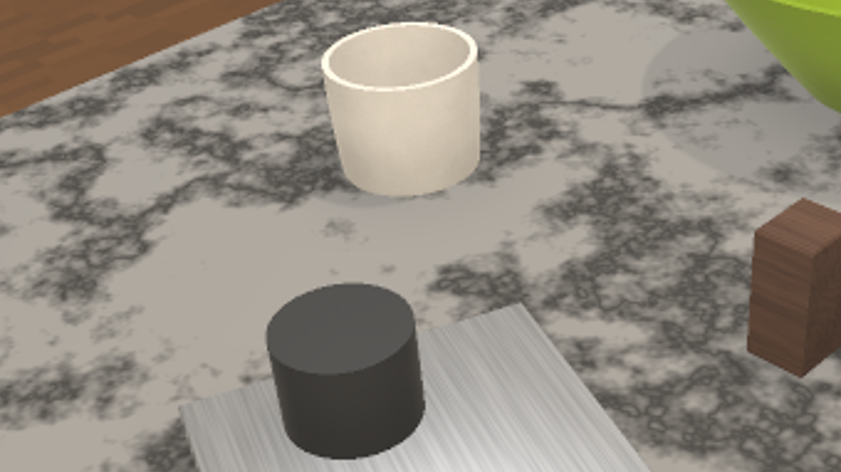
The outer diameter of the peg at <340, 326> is 1.9 inches.
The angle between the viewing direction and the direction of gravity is 57°.
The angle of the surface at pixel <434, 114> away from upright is 2°.
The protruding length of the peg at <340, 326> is 1.4 inches.
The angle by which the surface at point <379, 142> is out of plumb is 3°.
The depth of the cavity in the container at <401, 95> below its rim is 2.0 inches.
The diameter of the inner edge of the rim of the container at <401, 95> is 2.5 inches.
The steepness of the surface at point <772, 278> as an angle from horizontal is 90°.
